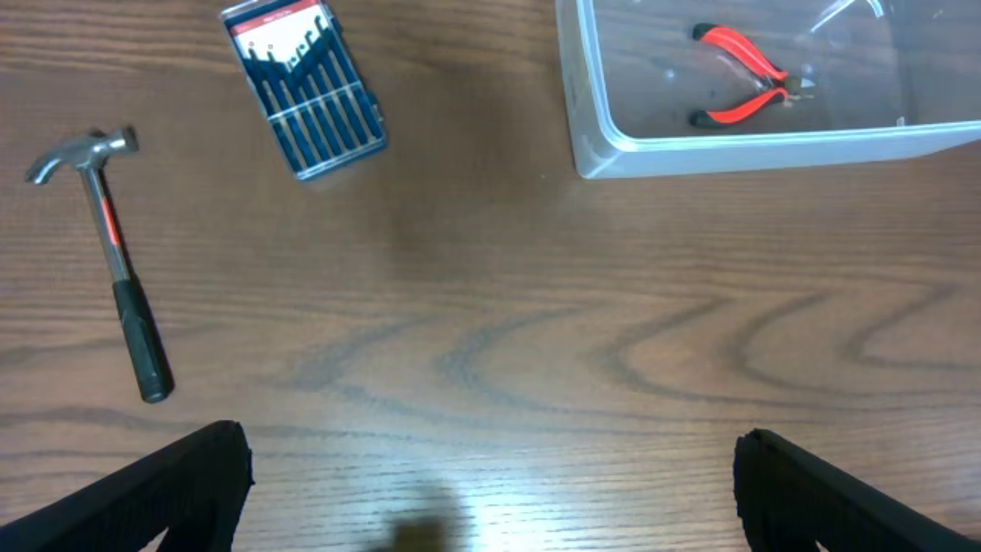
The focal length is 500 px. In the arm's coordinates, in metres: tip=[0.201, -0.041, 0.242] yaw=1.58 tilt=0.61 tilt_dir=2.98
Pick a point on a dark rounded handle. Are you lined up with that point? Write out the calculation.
Dark rounded handle: at (155, 381)
Spot straight below the gripper: (449, 375)
Gap right in the picture ≈ -0.188 m
Gap up in the picture ≈ -0.004 m
Picture right, in the arm's axes = (cos(yaw), sin(yaw)) = (cos(1.58), sin(1.58)) = (-0.009, 1.000)
Picture up, in the arm's axes = (-sin(yaw), cos(yaw)) = (-1.000, -0.009)
Move = gap right * picture right + gap up * picture up = -0.188 * (-0.009, 1.000) + (-0.004) * (-1.000, -0.009) = (0.006, -0.188) m
New position = tip + move = (0.201, -0.041) + (0.006, -0.188) = (0.207, -0.229) m
Distance to move = sqrt(0.006^2 + (-0.188)^2) = 0.188 m
Lined up (within 0.02 m)? 0.188 >= 0.02, so no
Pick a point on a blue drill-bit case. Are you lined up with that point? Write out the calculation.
Blue drill-bit case: at (318, 101)
Spot straight below the gripper: (449, 375)
Gap right in the picture ≈ -0.096 m
Gap up in the picture ≈ 0.188 m
Picture right, in the arm's axes = (cos(yaw), sin(yaw)) = (cos(1.58), sin(1.58)) = (-0.009, 1.000)
Picture up, in the arm's axes = (-sin(yaw), cos(yaw)) = (-1.000, -0.009)
Move = gap right * picture right + gap up * picture up = -0.096 * (-0.009, 1.000) + 0.188 * (-1.000, -0.009) = (-0.187, -0.098) m
New position = tip + move = (0.201, -0.041) + (-0.187, -0.098) = (0.014, -0.139) m
Distance to move = sqrt((-0.187)^2 + (-0.098)^2) = 0.211 m
Lined up (within 0.02 m)? 0.211 >= 0.02, so no
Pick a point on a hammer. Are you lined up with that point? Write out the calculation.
Hammer: at (83, 152)
Spot straight below the gripper: (449, 375)
Gap right in the picture ≈ -0.249 m
Gap up in the picture ≈ 0.145 m
Picture right, in the arm's axes = (cos(yaw), sin(yaw)) = (cos(1.58), sin(1.58)) = (-0.009, 1.000)
Picture up, in the arm's axes = (-sin(yaw), cos(yaw)) = (-1.000, -0.009)
Move = gap right * picture right + gap up * picture up = -0.249 * (-0.009, 1.000) + 0.145 * (-1.000, -0.009) = (-0.143, -0.250) m
New position = tip + move = (0.201, -0.041) + (-0.143, -0.250) = (0.058, -0.291) m
Distance to move = sqrt((-0.143)^2 + (-0.250)^2) = 0.288 m
Lined up (within 0.02 m)? 0.288 >= 0.02, so no
